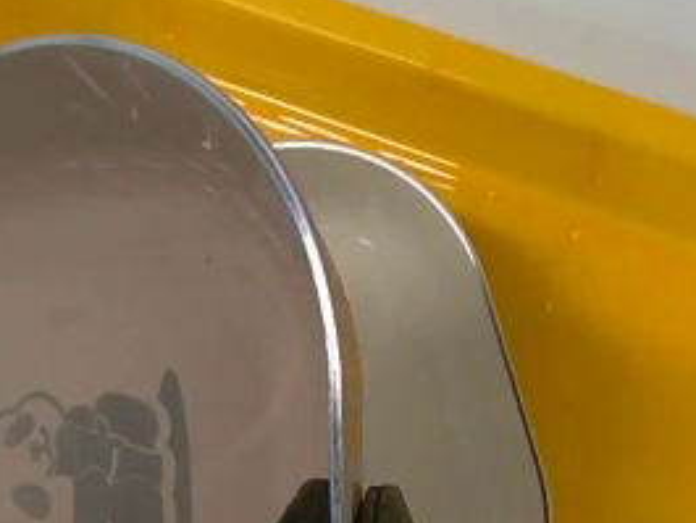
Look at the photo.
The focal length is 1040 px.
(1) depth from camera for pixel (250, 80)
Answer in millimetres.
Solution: 310
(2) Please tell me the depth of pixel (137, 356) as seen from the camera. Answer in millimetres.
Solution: 170
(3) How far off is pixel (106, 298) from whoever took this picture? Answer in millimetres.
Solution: 174
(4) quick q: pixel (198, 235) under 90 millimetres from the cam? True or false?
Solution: false
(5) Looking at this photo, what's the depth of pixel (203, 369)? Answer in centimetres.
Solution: 16.6
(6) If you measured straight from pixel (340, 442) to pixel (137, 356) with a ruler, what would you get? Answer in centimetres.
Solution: 5.7
